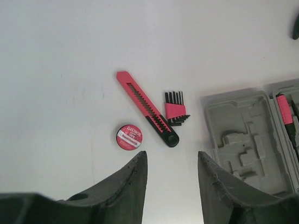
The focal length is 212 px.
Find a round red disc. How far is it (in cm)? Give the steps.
Position in the image: (129, 137)
Edges: (116, 137), (142, 137)
Apparent span = 142 - 116 = 26 px
Actual span ≈ 4.2 cm
Depth = focal length × actual span / apparent span = 212 × 4.2 / 26 = 34.2 cm
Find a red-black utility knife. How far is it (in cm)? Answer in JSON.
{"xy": [147, 107], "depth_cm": 35.7}
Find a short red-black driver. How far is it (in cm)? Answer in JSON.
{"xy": [286, 113], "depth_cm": 37.4}
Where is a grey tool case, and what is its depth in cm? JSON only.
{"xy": [276, 136], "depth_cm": 37.0}
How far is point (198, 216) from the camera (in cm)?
35.0
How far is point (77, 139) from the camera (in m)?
0.345
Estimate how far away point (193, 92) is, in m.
0.383
